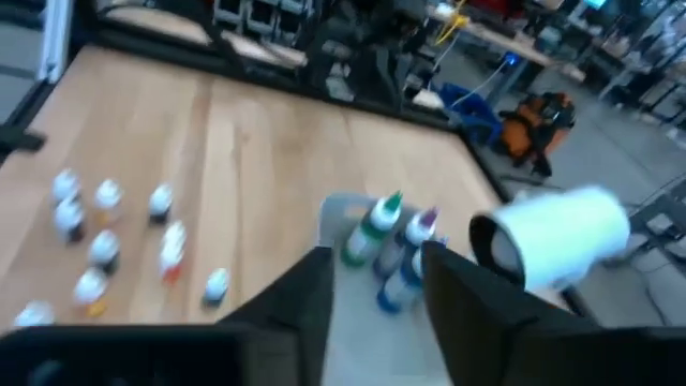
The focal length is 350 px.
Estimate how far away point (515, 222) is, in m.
0.386
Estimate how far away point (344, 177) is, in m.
0.538
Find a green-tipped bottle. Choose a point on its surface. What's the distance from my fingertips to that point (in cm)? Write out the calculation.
Where the fingertips would meet: pixel (378, 254), depth ~ 10.9 cm
Green-tipped bottle: pixel (360, 251), depth ~ 39.7 cm
Forward = object depth - fingertip depth = 39.7 - 10.9 = 28.8 cm
Right of the fingertips ~ 0.7 cm
Down from the fingertips ~ 4.6 cm
Distance = sqrt(forward**2 + right**2 + down**2) = sqrt(28.8**2 + 0.7**2 + 4.6**2) = 29.2 cm
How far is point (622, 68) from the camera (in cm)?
405.1
